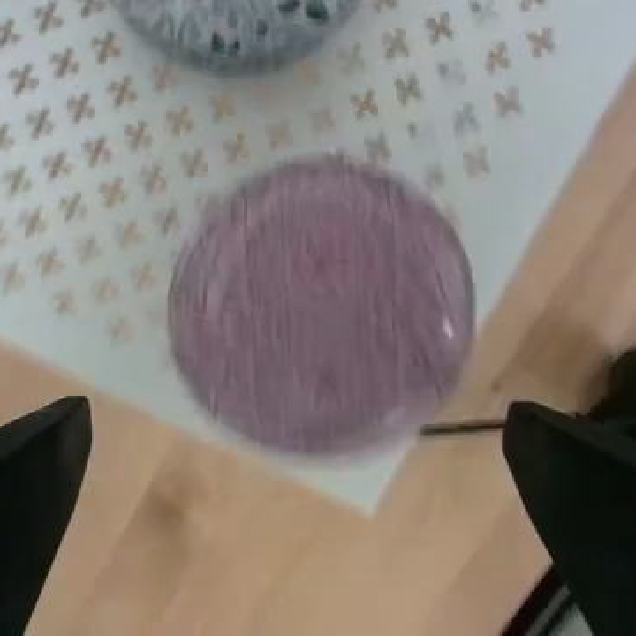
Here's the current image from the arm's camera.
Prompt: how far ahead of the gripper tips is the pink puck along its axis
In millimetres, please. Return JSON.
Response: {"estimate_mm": 17}

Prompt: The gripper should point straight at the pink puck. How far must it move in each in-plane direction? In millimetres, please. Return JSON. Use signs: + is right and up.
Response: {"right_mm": 7, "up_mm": 19}

